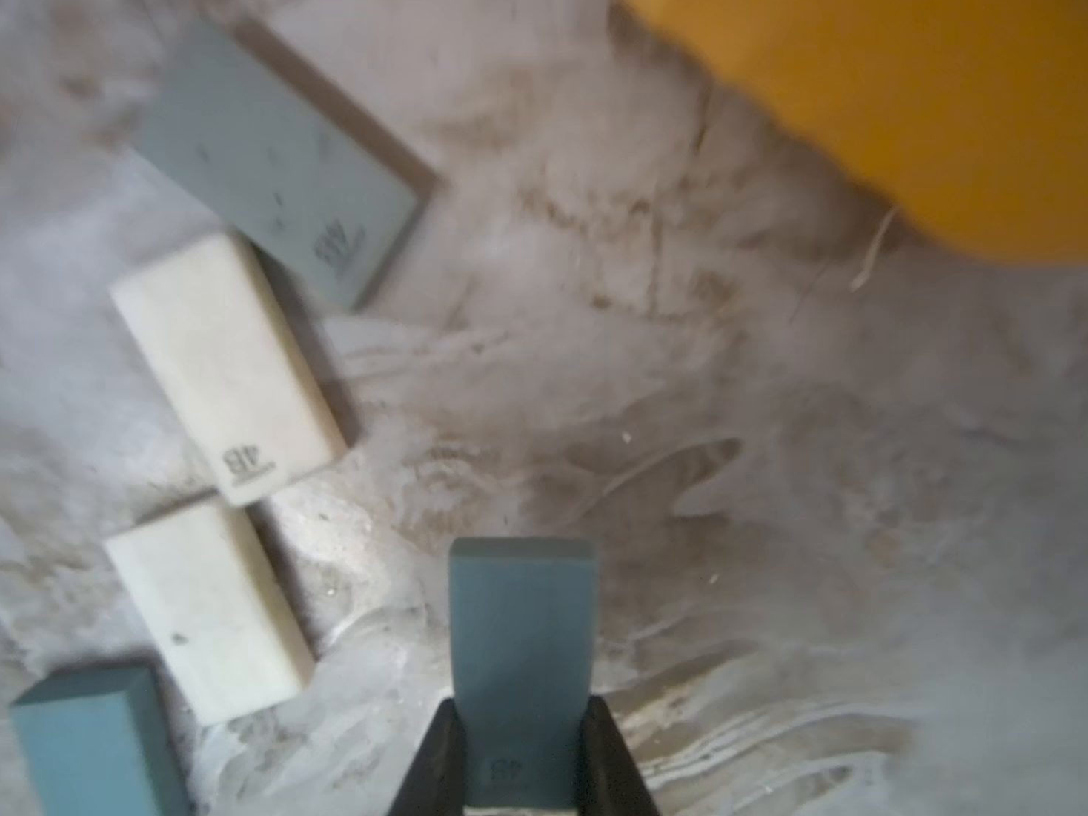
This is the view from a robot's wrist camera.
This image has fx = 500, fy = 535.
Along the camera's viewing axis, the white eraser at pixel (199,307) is 9.1 centimeters out.
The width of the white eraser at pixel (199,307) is 2.6 centimeters.
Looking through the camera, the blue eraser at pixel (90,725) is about 10.7 centimeters away.
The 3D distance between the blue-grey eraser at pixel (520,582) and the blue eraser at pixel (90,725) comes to 10.3 centimeters.
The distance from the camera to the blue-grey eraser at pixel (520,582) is 8.0 centimeters.
